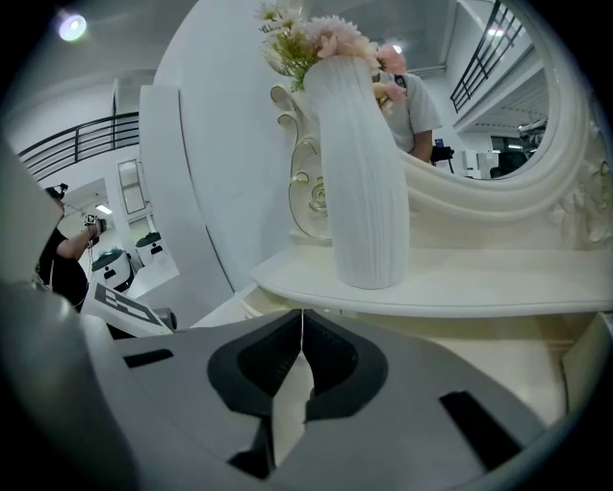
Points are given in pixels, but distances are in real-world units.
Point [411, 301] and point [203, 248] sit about 93.4 cm from each other.
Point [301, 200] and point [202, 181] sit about 61.7 cm from each other.
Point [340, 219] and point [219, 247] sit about 78.3 cm from each other.
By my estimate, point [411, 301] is 11.5 cm from the camera.
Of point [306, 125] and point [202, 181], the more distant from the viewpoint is point [202, 181].
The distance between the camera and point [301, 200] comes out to 27.0 cm.
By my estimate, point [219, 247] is 73.5 cm from the camera.
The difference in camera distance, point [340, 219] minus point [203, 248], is -59.3 cm.
